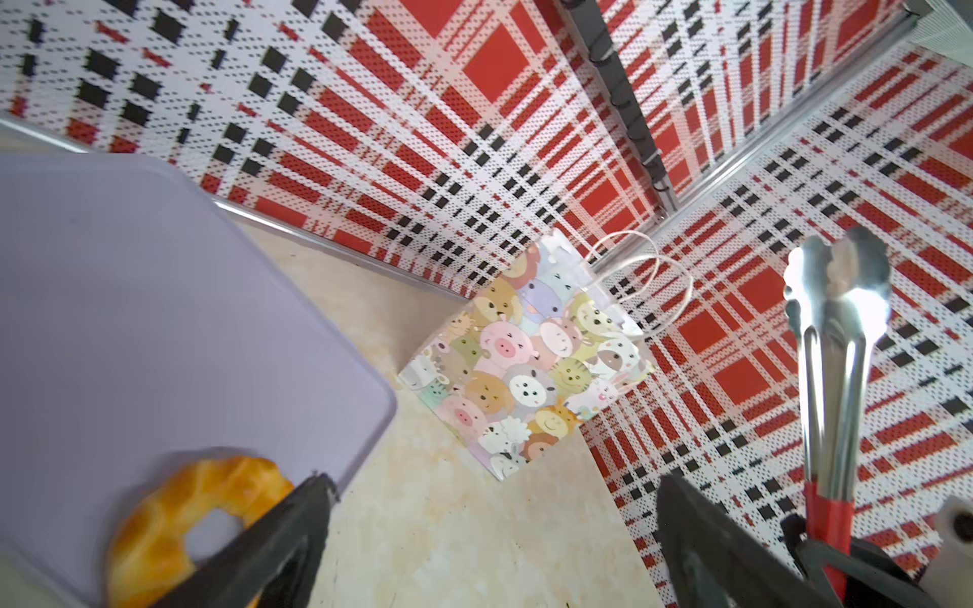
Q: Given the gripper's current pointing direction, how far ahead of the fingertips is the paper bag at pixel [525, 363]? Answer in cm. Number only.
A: 27
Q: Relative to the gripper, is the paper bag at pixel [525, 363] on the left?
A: No
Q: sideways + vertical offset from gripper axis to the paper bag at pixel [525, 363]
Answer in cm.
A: 4 right, then 16 down
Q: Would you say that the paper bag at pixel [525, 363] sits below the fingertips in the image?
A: No
